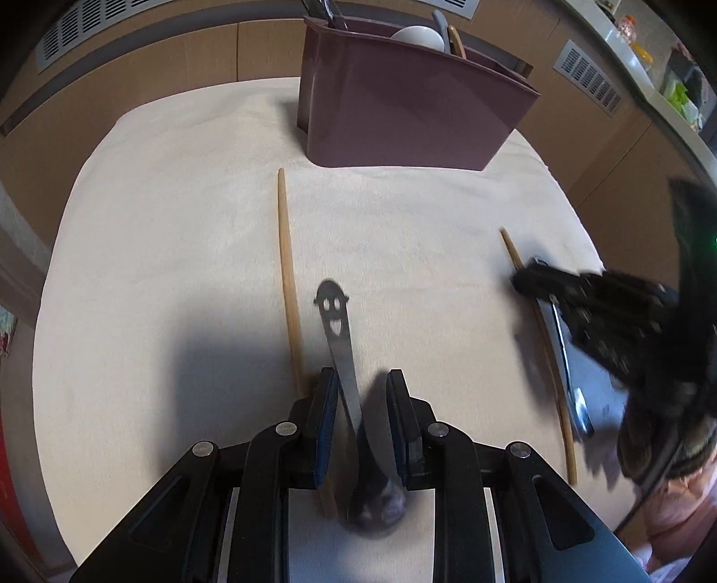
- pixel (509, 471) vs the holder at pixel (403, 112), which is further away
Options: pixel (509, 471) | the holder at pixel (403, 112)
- the holder at pixel (403, 112)
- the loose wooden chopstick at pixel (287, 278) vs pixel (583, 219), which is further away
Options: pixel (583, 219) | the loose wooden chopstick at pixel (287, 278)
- pixel (583, 219)
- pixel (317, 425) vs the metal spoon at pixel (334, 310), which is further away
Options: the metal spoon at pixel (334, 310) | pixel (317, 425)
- the metal spoon at pixel (334, 310)
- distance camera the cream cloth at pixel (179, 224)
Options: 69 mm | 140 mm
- 140 mm
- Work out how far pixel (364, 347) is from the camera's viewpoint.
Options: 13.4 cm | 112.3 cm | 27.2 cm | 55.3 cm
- 13.4 cm
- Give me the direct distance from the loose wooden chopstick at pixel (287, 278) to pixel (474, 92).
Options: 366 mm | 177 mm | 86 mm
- 177 mm
